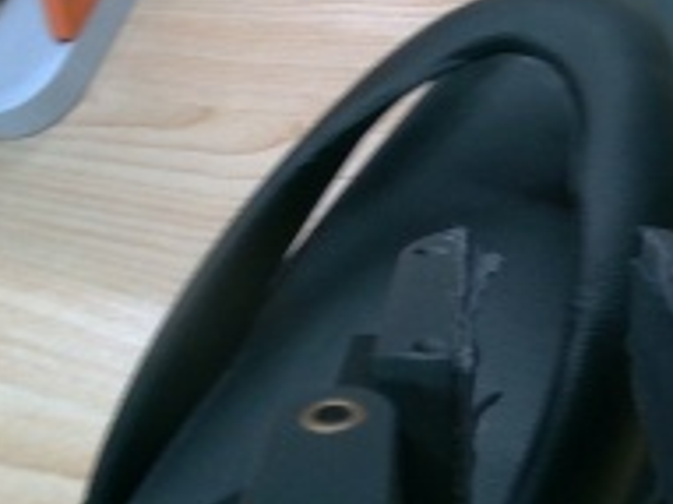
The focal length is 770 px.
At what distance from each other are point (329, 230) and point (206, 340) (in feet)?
0.132

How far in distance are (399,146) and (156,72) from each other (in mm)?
101

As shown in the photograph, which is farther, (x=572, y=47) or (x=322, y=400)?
(x=572, y=47)

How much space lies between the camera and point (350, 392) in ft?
0.248

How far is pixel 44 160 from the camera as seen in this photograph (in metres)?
0.265

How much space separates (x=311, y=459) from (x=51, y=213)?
0.206 metres

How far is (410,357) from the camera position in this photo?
0.247 ft

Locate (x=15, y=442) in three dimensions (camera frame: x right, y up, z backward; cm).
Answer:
(-8.2, -5.0, -22.1)

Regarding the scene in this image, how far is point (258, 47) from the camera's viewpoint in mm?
257

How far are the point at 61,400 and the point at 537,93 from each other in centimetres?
15.0

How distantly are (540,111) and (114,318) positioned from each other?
130mm

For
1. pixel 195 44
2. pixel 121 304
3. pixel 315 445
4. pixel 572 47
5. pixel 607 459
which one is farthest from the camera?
pixel 195 44

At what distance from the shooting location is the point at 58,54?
0.267m

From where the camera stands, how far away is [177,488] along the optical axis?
0.185 metres

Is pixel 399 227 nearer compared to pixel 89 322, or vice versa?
pixel 399 227

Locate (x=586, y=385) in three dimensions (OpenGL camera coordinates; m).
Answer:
(0.032, -0.017, -0.093)

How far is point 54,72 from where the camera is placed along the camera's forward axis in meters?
0.264

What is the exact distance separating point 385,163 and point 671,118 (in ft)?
0.295

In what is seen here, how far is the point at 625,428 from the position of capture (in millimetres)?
95

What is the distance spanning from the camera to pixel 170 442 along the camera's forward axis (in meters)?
0.191

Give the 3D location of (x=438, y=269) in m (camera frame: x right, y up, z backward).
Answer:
(0.012, -0.002, -0.092)

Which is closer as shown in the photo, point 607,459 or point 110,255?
point 607,459

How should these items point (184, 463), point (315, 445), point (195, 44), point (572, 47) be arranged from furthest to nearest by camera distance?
point (195, 44) > point (184, 463) > point (572, 47) > point (315, 445)
